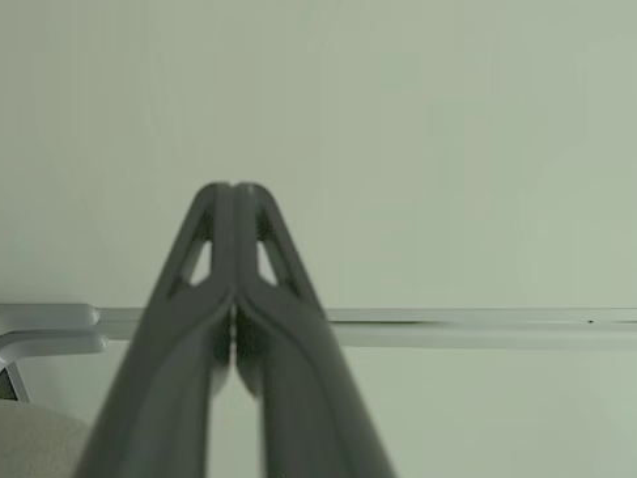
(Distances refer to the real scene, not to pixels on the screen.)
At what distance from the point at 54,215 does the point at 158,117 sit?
0.212 m

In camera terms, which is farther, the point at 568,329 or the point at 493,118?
the point at 568,329

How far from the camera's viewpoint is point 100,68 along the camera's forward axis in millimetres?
654

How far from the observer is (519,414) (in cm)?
109.4

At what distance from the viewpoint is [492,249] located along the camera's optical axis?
857mm

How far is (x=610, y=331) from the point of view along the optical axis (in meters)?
0.966

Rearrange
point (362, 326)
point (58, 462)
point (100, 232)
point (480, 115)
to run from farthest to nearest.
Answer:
point (362, 326) → point (100, 232) → point (480, 115) → point (58, 462)

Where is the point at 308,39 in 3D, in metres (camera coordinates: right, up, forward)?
(-0.008, 0.205, 0.647)

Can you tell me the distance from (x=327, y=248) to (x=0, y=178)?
42.4 cm

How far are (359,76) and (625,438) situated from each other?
0.805m

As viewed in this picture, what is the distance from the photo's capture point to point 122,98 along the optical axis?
2.231ft

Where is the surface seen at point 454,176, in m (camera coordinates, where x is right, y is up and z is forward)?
(0.158, 0.076, 0.776)

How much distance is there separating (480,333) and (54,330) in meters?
0.621

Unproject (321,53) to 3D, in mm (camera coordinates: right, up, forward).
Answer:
(5, 194, 658)

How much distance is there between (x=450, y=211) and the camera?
2.664 ft

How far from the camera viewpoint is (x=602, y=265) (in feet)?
2.897

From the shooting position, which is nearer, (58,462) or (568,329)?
(58,462)

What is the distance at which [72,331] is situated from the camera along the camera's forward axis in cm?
93.9

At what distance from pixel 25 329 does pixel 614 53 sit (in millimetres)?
823

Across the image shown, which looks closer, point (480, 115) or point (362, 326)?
point (480, 115)

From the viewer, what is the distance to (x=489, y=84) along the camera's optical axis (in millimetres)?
695

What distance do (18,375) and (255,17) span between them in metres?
0.729

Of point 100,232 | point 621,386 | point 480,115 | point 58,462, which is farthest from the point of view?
point 621,386
